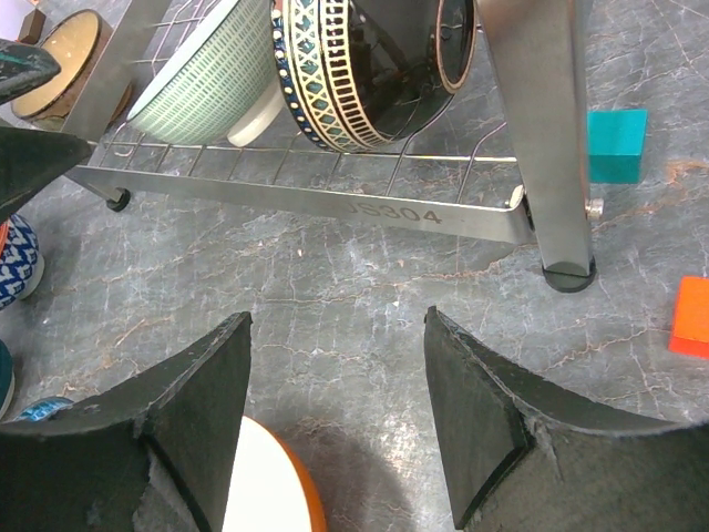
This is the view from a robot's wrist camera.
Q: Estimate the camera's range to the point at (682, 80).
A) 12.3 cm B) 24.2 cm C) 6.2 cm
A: B
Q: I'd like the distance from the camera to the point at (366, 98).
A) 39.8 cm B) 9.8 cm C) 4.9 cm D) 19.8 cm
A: D
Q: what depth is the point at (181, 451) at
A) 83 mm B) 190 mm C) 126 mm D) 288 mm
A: A
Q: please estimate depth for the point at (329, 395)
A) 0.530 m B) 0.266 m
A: B
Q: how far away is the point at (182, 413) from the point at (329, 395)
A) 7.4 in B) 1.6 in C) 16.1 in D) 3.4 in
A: A
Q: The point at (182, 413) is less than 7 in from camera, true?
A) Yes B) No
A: A
